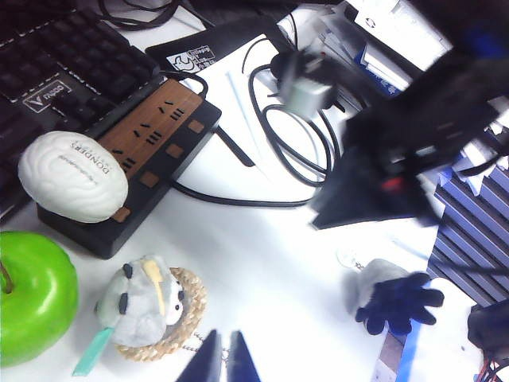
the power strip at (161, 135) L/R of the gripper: left
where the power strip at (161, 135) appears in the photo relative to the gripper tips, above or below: above
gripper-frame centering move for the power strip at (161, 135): left 90 millimetres, then down 44 millimetres
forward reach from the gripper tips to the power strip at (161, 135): 270 millimetres
